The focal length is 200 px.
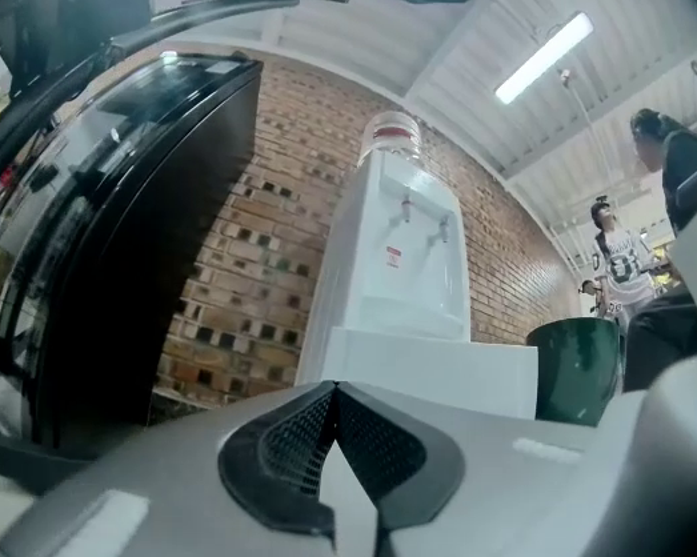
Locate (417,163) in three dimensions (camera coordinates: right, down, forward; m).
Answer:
(0.224, -0.369, 0.586)

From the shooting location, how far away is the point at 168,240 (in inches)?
13.87

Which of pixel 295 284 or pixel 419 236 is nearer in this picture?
pixel 419 236

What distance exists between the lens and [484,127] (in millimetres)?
1836

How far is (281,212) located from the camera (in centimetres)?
72.4

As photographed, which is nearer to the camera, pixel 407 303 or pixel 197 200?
pixel 407 303

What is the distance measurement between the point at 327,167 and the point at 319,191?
168 millimetres

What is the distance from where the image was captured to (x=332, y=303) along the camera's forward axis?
0.358m

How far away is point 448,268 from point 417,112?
2.036m

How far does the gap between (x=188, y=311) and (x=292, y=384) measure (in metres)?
0.393

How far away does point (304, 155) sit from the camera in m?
0.859

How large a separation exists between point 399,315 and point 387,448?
250 millimetres

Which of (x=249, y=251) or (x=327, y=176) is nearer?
(x=249, y=251)

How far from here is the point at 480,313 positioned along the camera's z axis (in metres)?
1.067

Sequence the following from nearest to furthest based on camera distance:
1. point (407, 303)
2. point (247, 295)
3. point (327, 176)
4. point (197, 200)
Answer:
1. point (407, 303)
2. point (197, 200)
3. point (247, 295)
4. point (327, 176)

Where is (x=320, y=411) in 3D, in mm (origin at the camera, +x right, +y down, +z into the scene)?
(-13, 66, 88)

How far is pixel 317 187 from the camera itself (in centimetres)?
83.2

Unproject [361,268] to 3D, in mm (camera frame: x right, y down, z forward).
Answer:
(22, -16, 323)

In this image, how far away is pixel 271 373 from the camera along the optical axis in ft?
1.788

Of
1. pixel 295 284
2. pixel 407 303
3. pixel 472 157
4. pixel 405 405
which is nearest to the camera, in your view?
pixel 405 405

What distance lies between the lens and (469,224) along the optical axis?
1302mm

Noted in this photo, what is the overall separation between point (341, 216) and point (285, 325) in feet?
1.233

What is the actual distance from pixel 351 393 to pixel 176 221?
1.688ft
